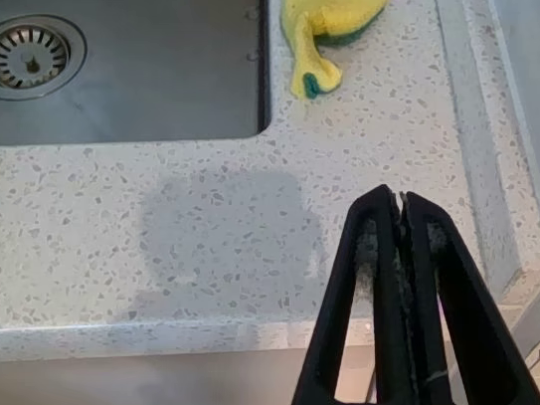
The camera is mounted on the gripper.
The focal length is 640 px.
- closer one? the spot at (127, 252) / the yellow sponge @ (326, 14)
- The spot at (127, 252).
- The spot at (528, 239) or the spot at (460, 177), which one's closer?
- The spot at (528, 239).
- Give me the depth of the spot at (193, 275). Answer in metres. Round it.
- 0.31 m.
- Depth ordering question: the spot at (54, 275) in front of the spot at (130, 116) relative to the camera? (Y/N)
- Y.
